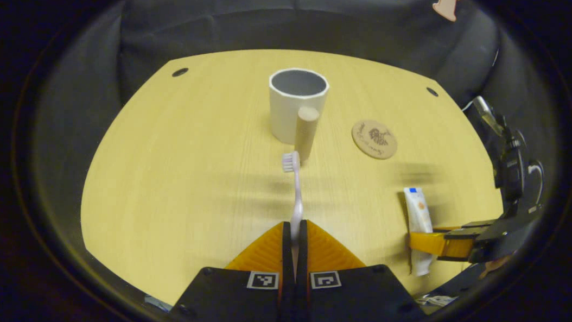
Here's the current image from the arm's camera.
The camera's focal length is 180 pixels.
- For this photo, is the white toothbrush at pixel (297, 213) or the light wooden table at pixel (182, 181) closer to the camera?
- the white toothbrush
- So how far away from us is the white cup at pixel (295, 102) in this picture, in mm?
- 214 mm
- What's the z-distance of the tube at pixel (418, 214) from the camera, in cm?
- 19.5 cm
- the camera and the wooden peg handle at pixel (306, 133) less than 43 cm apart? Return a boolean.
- true
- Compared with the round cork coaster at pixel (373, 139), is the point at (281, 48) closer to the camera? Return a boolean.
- false
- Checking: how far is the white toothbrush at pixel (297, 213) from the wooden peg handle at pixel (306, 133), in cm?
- 10.2 cm
